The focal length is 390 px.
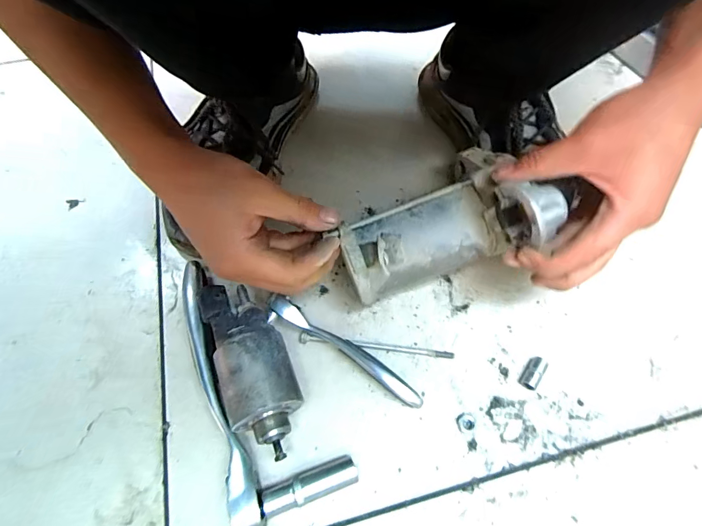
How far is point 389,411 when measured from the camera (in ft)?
1.00

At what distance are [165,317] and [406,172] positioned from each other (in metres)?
0.27

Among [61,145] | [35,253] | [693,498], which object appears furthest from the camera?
[61,145]

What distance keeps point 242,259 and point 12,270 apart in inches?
10.61

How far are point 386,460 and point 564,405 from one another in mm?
145

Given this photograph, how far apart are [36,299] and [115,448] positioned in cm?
16.1

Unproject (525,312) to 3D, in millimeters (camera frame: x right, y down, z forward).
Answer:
(151, 43, 342)

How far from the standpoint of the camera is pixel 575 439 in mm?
293

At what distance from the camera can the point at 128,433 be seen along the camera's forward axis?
0.30m

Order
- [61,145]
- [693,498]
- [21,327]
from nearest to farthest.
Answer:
[693,498]
[21,327]
[61,145]

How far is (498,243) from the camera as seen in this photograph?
0.30 m

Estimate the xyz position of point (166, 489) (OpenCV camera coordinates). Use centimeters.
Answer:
(-13.1, 16.1, 27.9)

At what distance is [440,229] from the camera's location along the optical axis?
29.2 cm

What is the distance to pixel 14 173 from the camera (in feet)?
1.41

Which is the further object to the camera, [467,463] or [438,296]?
[438,296]

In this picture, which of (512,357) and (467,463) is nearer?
(467,463)

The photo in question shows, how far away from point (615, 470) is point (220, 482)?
0.28 m

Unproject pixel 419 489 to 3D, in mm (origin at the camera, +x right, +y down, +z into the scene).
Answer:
(48, 160, 278)

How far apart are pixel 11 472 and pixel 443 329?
34.1 cm

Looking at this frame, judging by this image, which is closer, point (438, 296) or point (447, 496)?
point (447, 496)

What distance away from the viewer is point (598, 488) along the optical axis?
0.906 ft

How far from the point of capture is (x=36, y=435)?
0.29m

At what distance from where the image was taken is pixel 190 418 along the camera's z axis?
302mm
